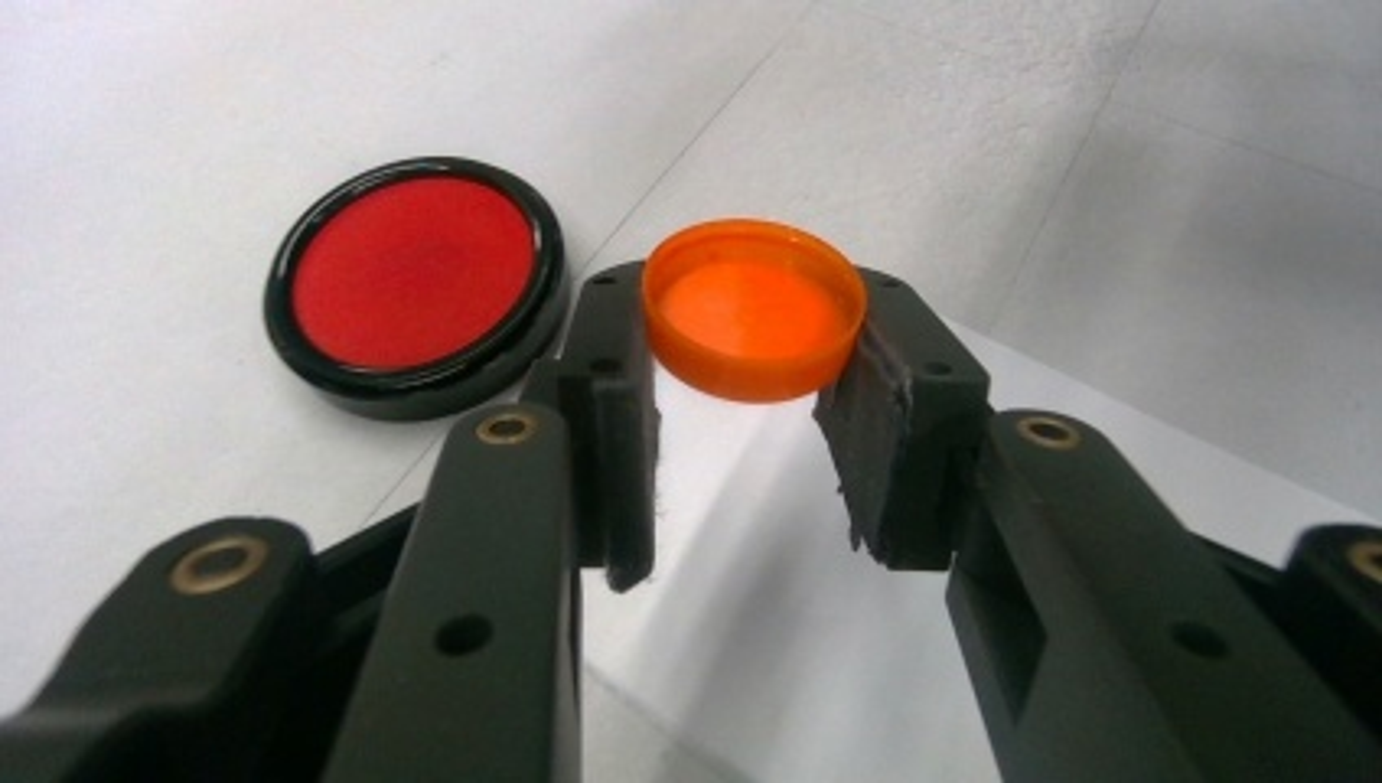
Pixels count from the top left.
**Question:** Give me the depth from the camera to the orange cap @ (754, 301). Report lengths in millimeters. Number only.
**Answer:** 83

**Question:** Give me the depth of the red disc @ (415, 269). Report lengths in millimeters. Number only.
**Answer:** 163

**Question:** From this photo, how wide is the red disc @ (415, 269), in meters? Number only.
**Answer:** 0.056

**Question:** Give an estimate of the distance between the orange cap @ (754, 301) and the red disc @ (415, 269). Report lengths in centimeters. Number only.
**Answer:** 10.8

